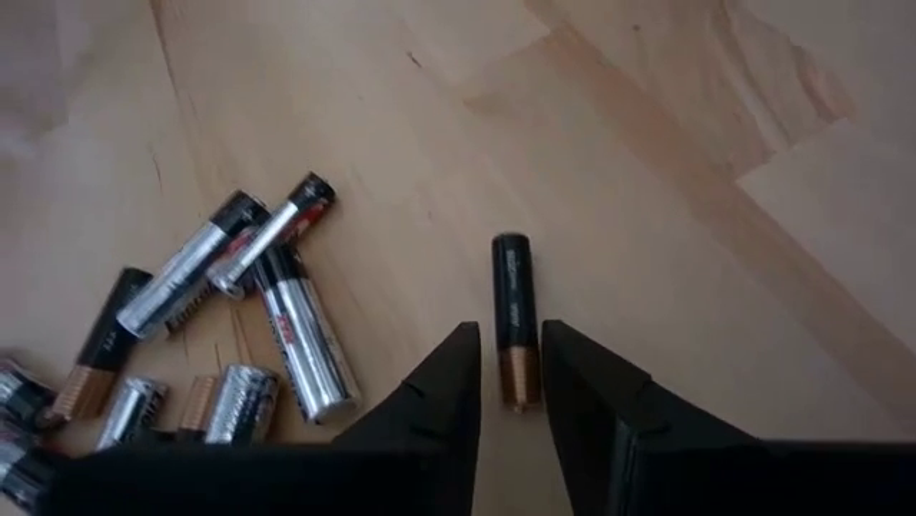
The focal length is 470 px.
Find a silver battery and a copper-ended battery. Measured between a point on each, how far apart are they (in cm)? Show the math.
Silver battery: pixel (140, 394), depth ≈ 12.1 cm
Copper-ended battery: pixel (513, 281), depth ≈ 11.3 cm
Difference in the image plane ≈ 10.2 cm
Depth difference = 12.1 − 11.3 = 0.8 cm
Total distance = √(difference in the image plane² + depth difference²) = √(10.2² + 0.8²) = 10.2 cm
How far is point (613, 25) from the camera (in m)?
0.15
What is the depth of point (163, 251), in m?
0.15
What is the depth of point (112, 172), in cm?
17.0
